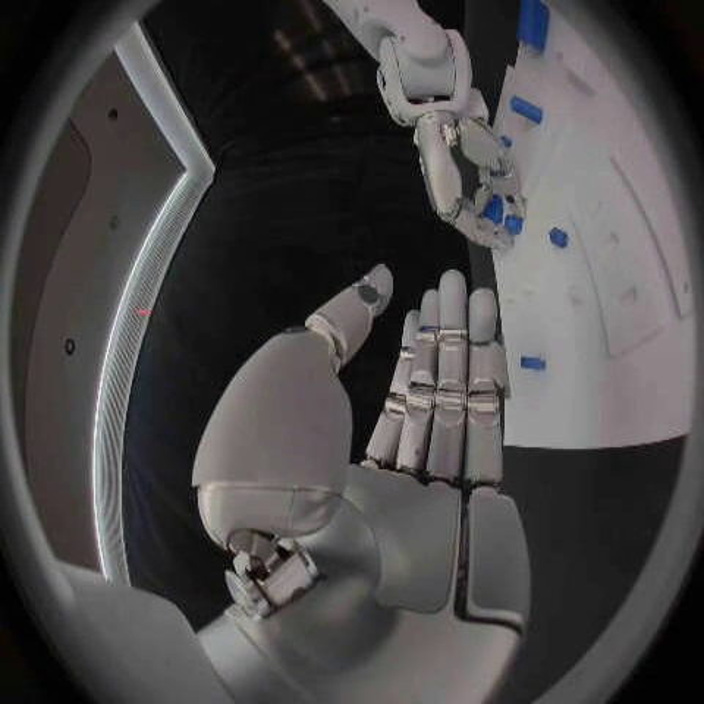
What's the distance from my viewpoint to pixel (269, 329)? 0.731 m
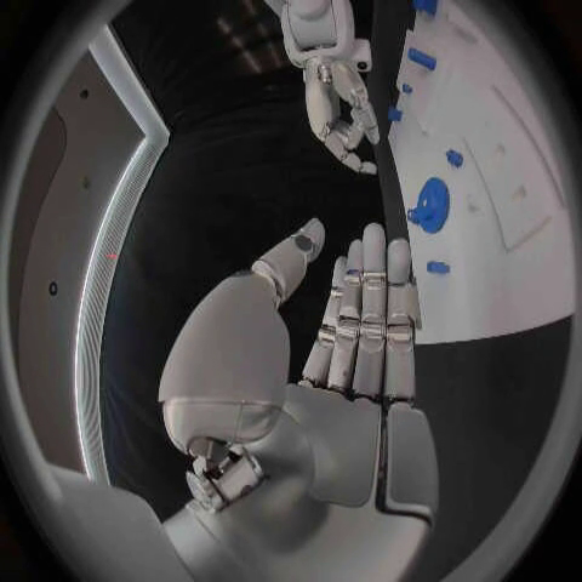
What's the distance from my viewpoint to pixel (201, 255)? 0.728 m
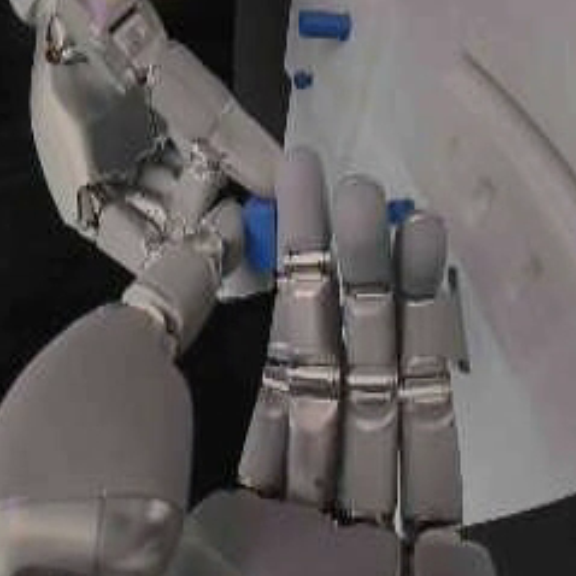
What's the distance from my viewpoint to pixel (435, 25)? 0.153 m
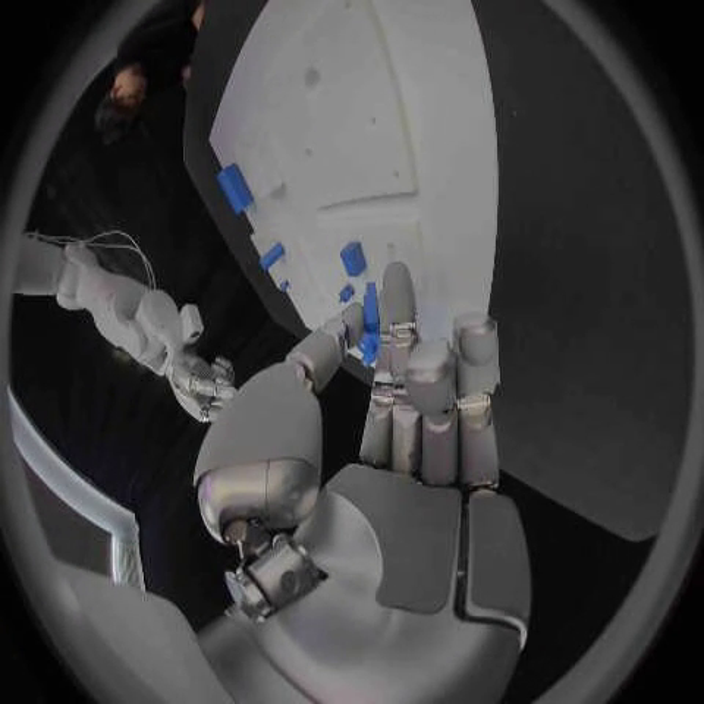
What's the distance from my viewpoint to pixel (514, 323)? 0.122 m
